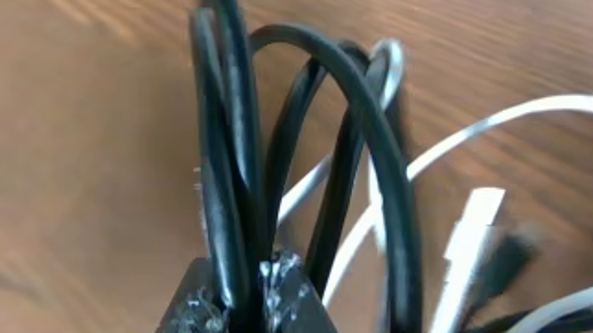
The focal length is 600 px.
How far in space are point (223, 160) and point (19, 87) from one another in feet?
1.392

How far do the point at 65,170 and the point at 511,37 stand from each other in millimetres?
310

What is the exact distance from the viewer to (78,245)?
0.385m

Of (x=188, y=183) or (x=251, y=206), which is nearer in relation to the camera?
(x=251, y=206)

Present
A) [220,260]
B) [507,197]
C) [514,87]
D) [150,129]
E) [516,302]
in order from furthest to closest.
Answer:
[150,129] > [514,87] > [507,197] > [516,302] > [220,260]

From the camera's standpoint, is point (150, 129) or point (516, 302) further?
point (150, 129)

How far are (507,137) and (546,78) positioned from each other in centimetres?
4.5

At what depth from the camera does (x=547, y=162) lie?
0.342 metres

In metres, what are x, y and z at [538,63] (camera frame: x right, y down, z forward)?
(0.143, -0.062, 0.368)

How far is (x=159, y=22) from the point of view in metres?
0.452

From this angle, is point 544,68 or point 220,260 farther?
point 544,68

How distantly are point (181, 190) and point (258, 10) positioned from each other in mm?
148

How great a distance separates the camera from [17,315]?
1.226 feet

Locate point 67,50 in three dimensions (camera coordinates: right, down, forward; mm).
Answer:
(-187, -94, 463)

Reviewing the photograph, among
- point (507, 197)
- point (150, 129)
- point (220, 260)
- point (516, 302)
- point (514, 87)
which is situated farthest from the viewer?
point (150, 129)

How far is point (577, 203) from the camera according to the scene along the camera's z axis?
13.01 inches

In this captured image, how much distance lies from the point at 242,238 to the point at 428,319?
0.252m

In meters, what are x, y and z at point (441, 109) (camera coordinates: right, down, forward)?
(0.086, -0.035, 0.369)

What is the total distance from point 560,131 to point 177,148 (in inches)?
9.14

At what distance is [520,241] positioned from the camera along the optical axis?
32.9 centimetres

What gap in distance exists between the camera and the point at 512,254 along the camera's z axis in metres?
0.327

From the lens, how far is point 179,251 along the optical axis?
14.50 inches

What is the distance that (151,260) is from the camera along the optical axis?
37.0 cm
